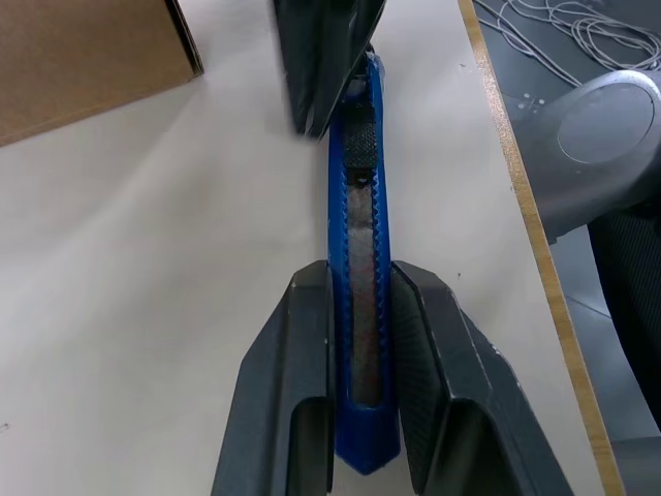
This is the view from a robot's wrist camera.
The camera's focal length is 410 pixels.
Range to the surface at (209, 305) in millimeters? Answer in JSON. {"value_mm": 115}
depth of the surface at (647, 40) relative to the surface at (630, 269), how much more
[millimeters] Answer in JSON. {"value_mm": 708}
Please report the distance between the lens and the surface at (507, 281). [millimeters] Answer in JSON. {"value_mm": 111}
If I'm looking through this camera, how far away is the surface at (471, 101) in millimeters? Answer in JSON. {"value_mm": 139}
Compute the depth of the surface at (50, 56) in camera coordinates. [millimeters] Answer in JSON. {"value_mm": 129}
